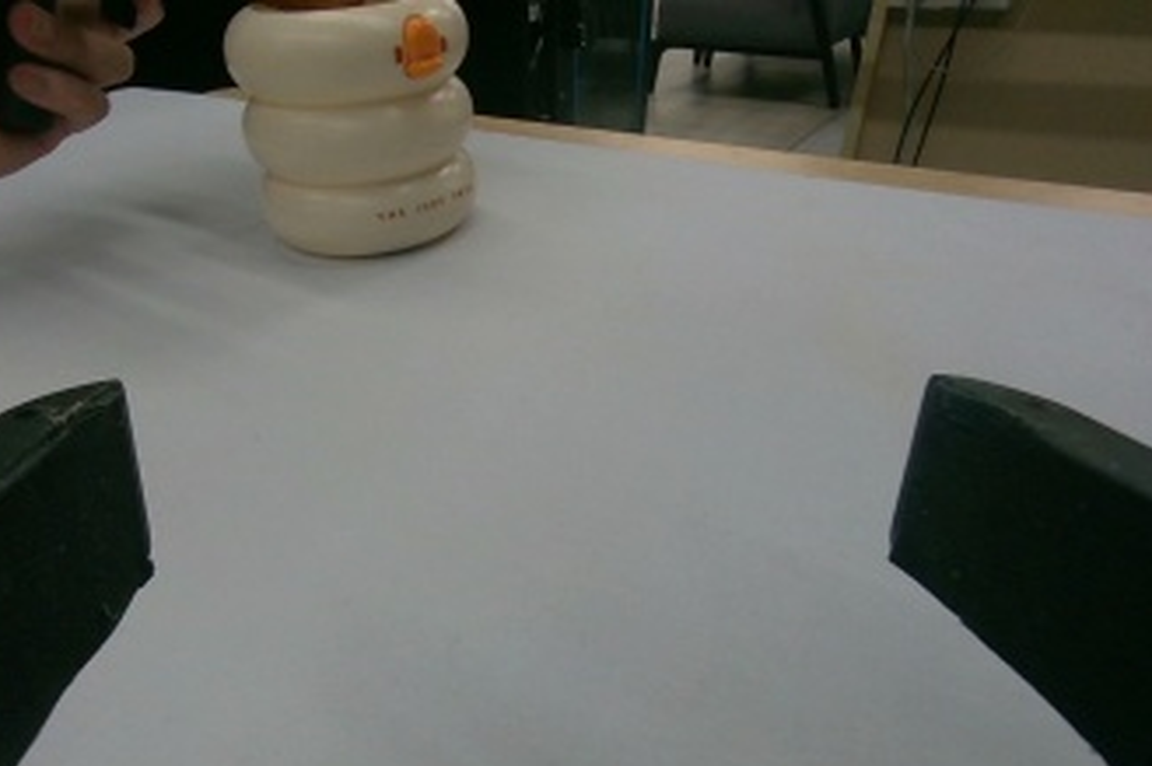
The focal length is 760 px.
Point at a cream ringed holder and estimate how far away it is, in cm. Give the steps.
Pixel: (362, 120)
Edge pixels: (243, 132), (470, 122)
Size in pixels = √((470 - 243)² + (132 - 122)²) = 227 px
Actual size ≈ 9.7 cm
Distance = focal length × actual size / size in pixels = 760 × 9.7 / 227 = 32.5 cm
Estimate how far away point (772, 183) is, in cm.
38.8
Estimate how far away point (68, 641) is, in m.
0.07
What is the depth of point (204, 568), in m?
0.19
